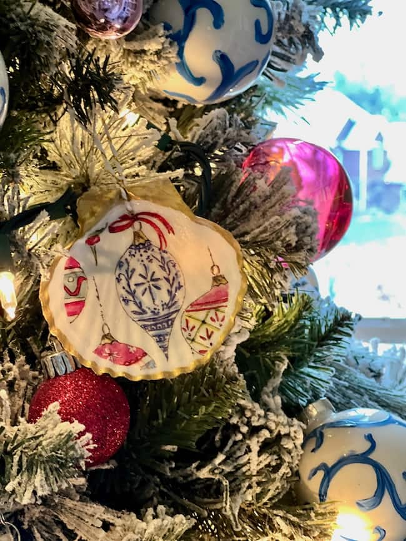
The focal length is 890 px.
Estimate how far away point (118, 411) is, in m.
0.443
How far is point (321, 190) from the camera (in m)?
0.543
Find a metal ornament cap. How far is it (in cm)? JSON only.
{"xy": [59, 362], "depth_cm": 43.7}
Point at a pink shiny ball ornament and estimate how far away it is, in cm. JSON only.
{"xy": [310, 183], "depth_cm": 54.0}
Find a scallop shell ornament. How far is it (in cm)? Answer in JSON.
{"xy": [145, 284], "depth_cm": 43.6}
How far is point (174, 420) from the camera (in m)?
0.466
